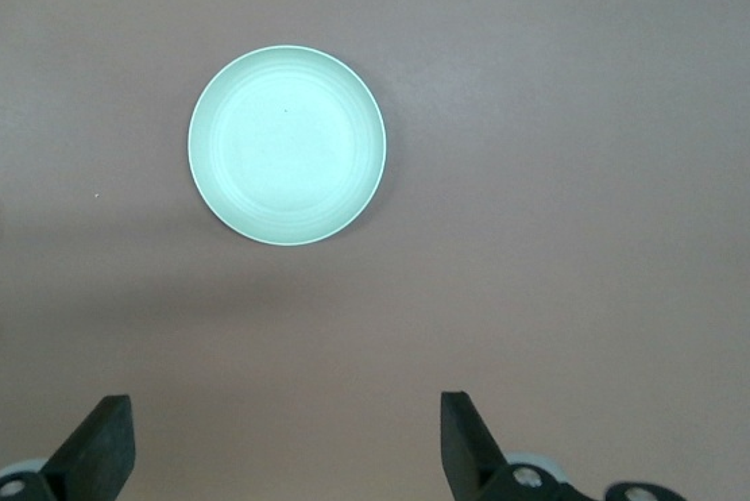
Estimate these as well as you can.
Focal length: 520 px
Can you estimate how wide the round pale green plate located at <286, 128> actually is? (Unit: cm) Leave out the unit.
22.5
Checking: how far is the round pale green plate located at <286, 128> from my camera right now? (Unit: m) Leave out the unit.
0.609
